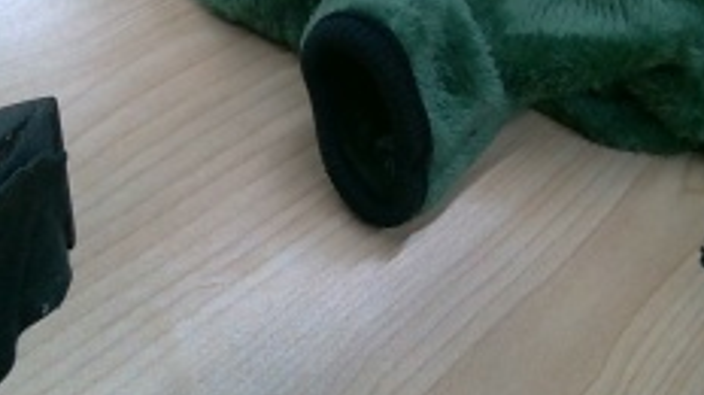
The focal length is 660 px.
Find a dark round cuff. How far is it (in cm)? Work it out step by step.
Position in the image: (368, 120)
Edges: (349, 13), (393, 227)
Size in pixels = √((393 - 349)² + (227 - 13)²) = 218 px
Real size ≈ 5.4 cm
Distance from the camera = focal length × real size / size in pixels = 660 × 5.4 / 218 = 16.3 cm
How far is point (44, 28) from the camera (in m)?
0.197
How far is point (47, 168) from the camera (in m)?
0.081
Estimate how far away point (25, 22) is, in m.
0.197
